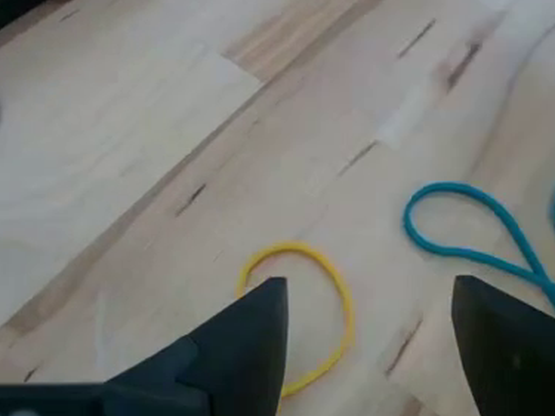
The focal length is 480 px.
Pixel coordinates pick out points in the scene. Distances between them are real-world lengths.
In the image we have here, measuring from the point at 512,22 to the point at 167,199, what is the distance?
0.15 metres

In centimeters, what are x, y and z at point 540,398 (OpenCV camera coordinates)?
(3.9, 2.9, 6.7)

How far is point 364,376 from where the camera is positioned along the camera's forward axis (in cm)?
12.9

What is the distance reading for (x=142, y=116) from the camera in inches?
6.84

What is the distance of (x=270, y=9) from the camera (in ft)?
0.65

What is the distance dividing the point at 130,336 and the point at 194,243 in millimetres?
32

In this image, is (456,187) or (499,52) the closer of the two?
(456,187)

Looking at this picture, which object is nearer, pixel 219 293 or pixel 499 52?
pixel 219 293

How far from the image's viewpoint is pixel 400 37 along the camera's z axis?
0.19 m

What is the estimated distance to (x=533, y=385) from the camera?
0.07m

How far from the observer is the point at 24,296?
14.6cm

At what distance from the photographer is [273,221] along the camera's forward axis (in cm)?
15.2

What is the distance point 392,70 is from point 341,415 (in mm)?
123

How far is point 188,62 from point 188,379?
145mm

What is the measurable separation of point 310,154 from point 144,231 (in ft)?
0.19

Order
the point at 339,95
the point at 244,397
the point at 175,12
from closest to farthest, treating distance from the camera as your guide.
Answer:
the point at 244,397 < the point at 339,95 < the point at 175,12

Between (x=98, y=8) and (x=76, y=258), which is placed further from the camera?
(x=98, y=8)

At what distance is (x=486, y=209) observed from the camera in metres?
0.15

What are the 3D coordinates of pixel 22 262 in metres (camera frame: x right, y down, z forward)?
(-0.075, 0.016, 0.151)

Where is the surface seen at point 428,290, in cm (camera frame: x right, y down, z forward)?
(4.5, 2.5, 13.9)

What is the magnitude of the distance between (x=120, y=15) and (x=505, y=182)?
0.16 metres

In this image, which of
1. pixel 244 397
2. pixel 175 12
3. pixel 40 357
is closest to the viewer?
pixel 244 397

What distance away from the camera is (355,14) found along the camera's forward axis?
19.3 cm
